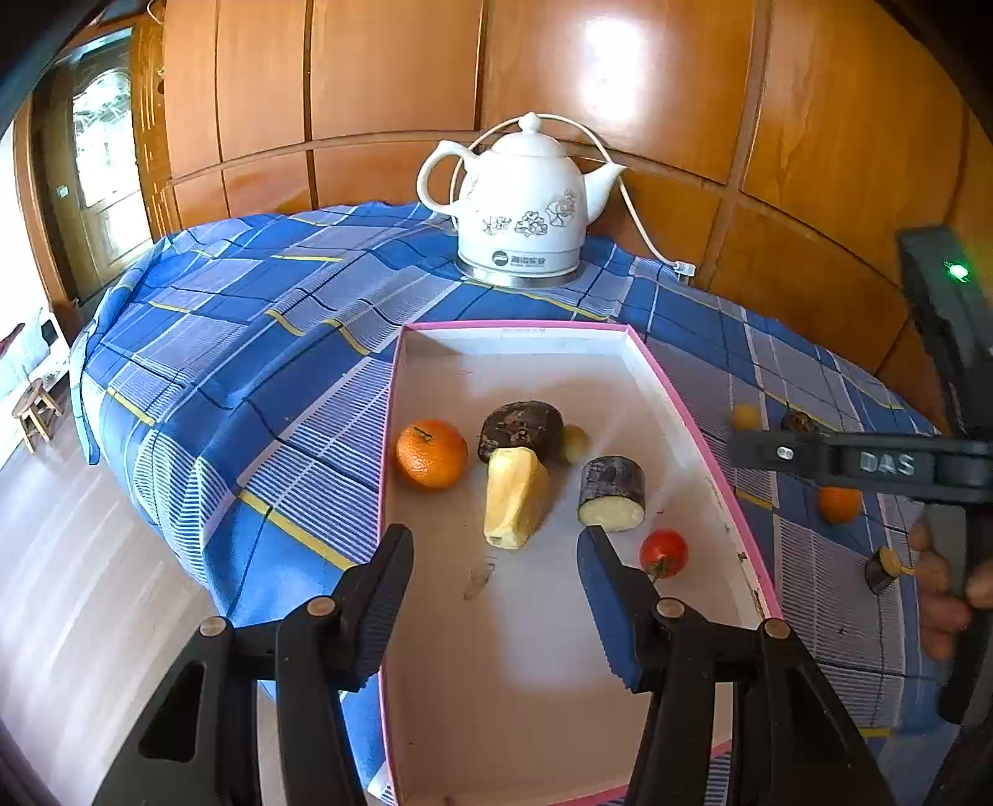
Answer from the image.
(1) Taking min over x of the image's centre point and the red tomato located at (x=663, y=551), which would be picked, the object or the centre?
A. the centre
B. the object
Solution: A
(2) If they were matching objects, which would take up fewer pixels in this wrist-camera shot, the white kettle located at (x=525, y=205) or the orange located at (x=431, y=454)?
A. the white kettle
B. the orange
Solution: A
